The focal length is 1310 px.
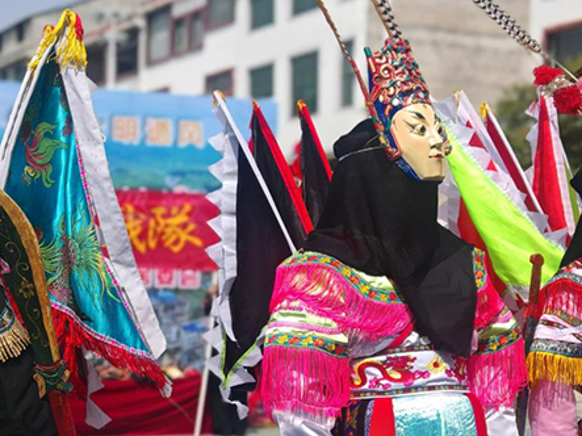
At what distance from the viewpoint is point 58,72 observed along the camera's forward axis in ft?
13.1

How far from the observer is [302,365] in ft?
11.0

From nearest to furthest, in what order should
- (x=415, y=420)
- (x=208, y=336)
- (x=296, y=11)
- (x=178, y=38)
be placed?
1. (x=415, y=420)
2. (x=208, y=336)
3. (x=296, y=11)
4. (x=178, y=38)

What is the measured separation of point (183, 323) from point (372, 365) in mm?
11168

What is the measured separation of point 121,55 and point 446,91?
48.3 feet

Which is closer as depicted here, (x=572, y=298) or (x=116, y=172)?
(x=572, y=298)

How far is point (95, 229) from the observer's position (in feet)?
12.4

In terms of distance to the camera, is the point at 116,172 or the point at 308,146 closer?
the point at 308,146

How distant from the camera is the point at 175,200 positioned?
13551mm

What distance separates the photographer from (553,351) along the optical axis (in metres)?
3.94

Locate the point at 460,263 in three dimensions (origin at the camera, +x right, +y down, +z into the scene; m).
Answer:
(0.46, 0.12, 3.54)

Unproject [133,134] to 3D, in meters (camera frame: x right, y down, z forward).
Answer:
(-1.64, -0.87, 13.61)

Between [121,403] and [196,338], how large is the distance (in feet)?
6.47

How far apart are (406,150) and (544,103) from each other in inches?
110

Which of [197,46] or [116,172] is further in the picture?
[197,46]

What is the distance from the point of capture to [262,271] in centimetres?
415

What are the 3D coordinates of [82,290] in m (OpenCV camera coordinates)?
(-0.59, 0.21, 3.69)

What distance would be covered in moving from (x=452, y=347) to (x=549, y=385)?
63 centimetres

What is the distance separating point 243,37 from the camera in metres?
34.4

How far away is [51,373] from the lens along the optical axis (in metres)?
3.20

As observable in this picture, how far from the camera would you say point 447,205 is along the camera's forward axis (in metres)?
4.96

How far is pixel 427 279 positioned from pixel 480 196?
4.83 ft

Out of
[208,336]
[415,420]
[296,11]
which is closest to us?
[415,420]
